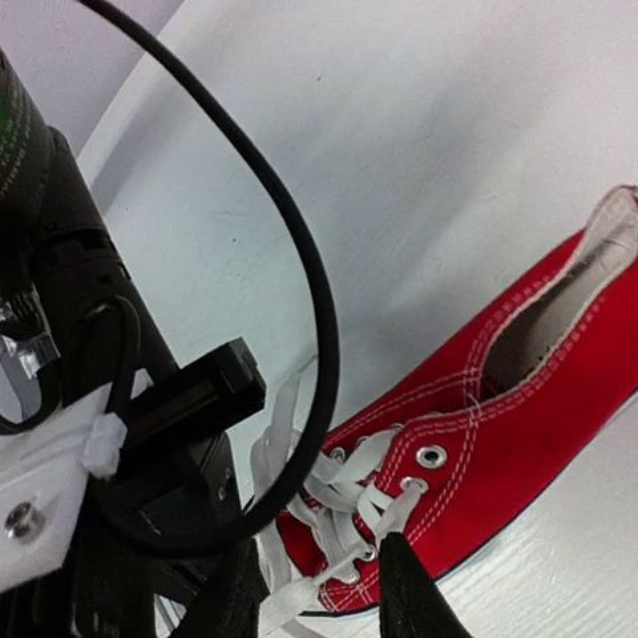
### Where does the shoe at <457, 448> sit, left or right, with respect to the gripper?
right

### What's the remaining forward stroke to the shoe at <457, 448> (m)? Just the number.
0.044

